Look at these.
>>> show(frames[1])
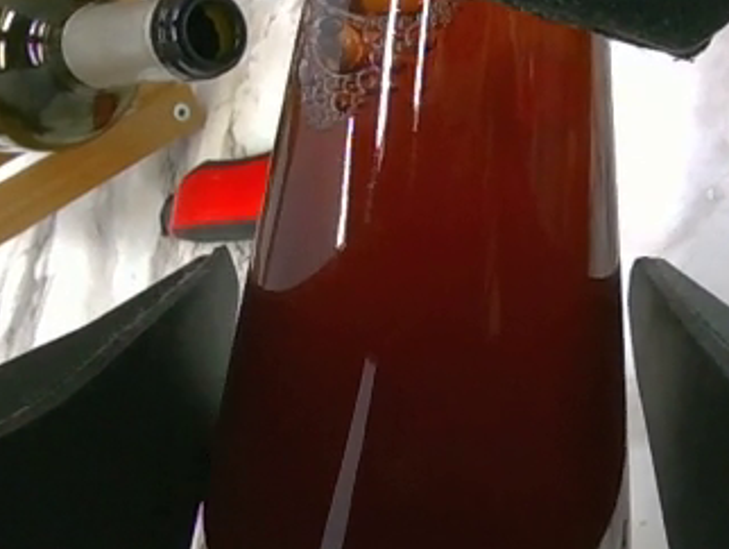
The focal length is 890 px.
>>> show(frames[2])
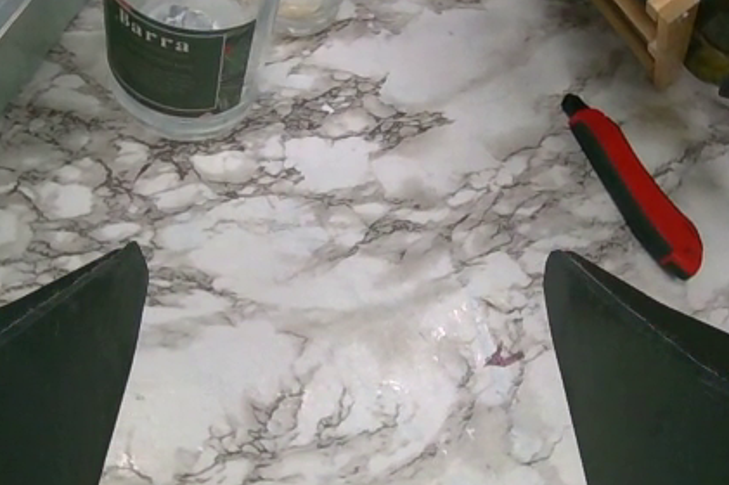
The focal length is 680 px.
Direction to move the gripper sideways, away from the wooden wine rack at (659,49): left.
